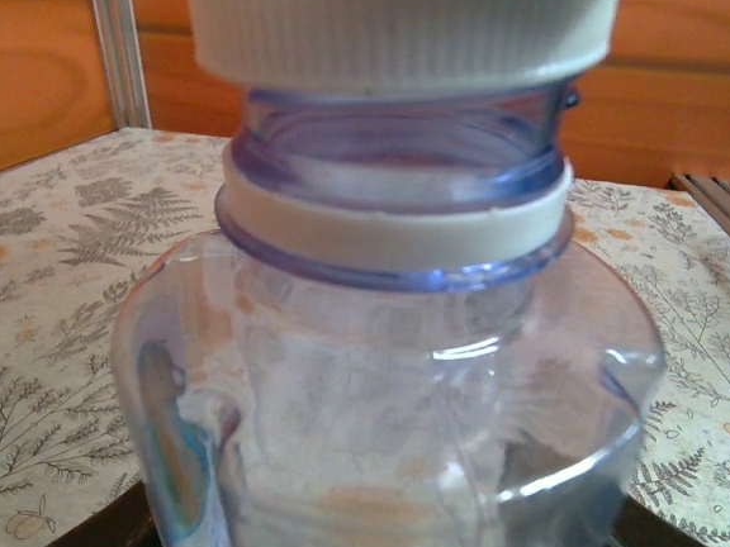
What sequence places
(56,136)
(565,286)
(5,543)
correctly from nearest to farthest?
1. (5,543)
2. (565,286)
3. (56,136)

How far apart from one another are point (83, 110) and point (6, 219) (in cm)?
30.5

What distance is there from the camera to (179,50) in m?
0.658

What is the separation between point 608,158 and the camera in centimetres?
60.0

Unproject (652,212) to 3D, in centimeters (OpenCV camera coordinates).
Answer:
(28.7, -6.1, 49.1)

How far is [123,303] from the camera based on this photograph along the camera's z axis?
0.305 metres

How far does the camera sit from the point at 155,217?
1.394ft

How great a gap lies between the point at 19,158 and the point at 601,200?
0.653 meters

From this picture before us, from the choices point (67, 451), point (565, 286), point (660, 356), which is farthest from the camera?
point (565, 286)

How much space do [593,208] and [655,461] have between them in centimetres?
32.3

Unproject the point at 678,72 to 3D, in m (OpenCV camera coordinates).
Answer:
(0.349, -0.224, 0.545)

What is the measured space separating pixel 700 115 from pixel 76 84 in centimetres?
76.3

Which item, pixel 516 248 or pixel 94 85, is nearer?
pixel 516 248

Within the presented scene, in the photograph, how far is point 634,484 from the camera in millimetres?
213

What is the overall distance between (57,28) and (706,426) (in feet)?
2.433

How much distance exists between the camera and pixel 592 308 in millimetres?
329

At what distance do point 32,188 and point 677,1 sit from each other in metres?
0.680

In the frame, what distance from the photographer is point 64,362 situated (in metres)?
0.261

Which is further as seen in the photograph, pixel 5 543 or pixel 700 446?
pixel 700 446

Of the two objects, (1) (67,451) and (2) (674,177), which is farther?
(2) (674,177)

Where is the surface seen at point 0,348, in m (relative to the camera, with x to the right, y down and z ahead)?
(-0.200, 0.041, 0.268)

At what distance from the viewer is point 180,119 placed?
2.313 ft

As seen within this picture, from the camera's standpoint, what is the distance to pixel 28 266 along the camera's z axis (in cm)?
34.4
